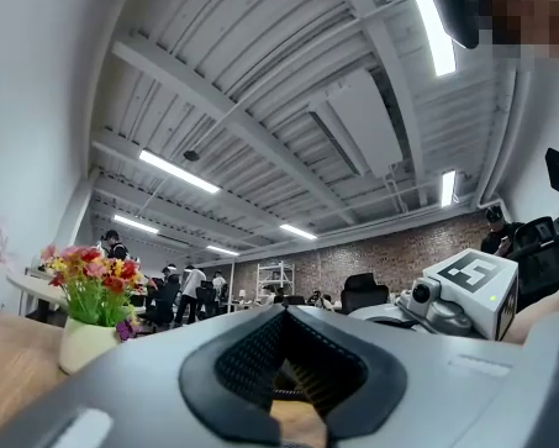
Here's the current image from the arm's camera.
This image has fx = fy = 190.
What's the camera-distance offset of pixel (143, 189) beyond pixel (249, 368)?
(A) 1.7 meters
(B) 7.6 meters
(C) 3.6 meters
Answer:
C
What's the camera-distance offset of pixel (415, 174) beyond pixel (199, 333)?
(A) 2.5 meters
(B) 1.6 meters
Answer:
A
What's the camera-distance offset of pixel (295, 182) beyond pixel (233, 103)?
(A) 1.4 meters
(B) 3.8 meters
(C) 0.8 meters
(D) 2.3 meters
Answer:
A
Distance between pixel (436, 320) and pixel (143, 189) please
(A) 3.2 meters
(B) 4.9 meters
Answer:
B
In three-dimensional space, how far apart are pixel (233, 103) and pixel (295, 182)?
(A) 1.8 meters
(B) 1.1 meters
Answer:
A
